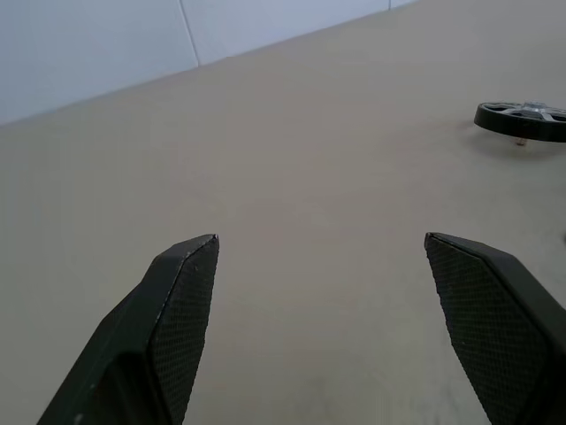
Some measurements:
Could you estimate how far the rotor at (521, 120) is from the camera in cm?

~24.4 centimetres

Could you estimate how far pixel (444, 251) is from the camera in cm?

~9.2 centimetres

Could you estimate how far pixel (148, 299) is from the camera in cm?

~6.5 centimetres

